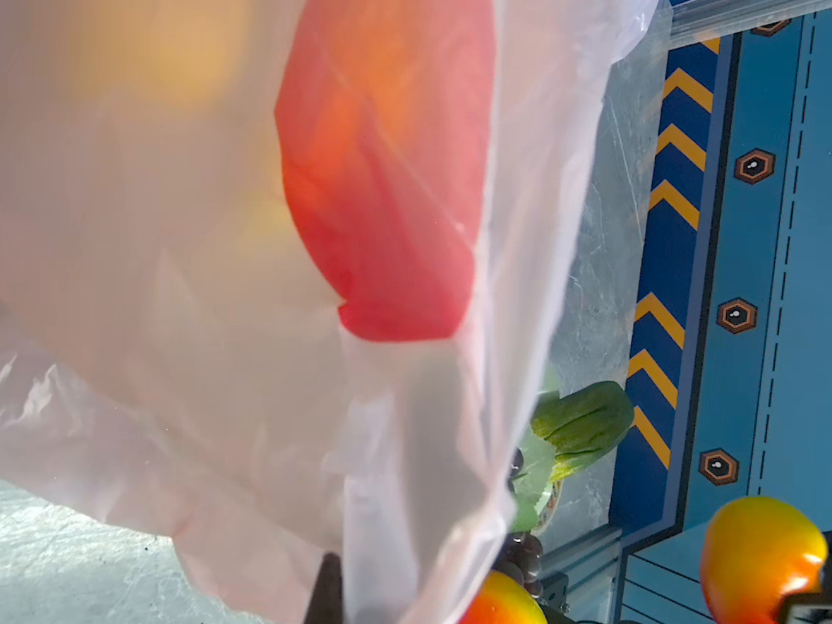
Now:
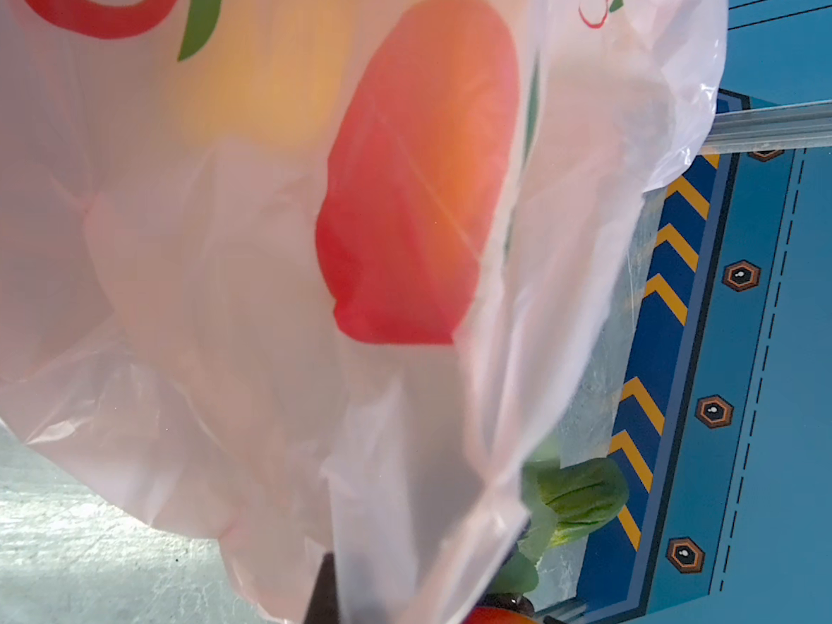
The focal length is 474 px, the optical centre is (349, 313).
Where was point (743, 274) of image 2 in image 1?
[756, 165]
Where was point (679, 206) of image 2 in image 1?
[680, 103]
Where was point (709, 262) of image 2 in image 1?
[718, 157]
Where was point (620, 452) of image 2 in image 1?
[641, 373]
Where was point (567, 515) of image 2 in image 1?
[569, 446]
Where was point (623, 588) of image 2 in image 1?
[658, 507]
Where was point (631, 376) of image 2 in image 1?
[645, 293]
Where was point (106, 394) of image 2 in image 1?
[24, 394]
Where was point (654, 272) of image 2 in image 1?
[659, 179]
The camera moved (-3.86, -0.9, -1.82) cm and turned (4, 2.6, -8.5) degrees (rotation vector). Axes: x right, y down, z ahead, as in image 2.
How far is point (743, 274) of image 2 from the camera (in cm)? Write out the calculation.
Match in image 1: (756, 165)
Lens distortion: small, but non-square pixels can throw off triangulation
Estimated depth ≈ 72.4 cm
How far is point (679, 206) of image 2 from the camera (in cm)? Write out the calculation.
Match in image 1: (680, 103)
Lens distortion: small, but non-square pixels can throw off triangulation
Estimated depth ≈ 80.6 cm
